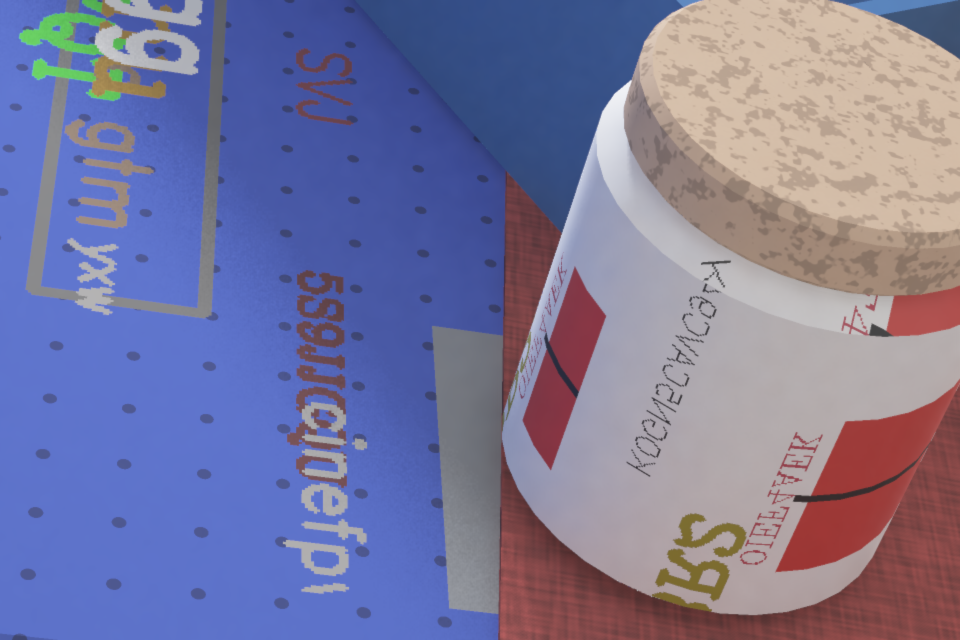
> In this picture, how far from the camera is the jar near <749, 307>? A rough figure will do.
0.41 m
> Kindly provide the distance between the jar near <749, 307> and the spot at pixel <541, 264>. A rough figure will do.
0.13 m
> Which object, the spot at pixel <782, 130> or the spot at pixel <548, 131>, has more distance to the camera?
the spot at pixel <548, 131>
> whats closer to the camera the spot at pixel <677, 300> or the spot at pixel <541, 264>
the spot at pixel <677, 300>
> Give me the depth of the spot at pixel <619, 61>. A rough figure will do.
0.52 m
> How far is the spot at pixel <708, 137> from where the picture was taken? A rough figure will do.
0.41 m
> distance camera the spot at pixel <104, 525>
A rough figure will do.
0.45 m
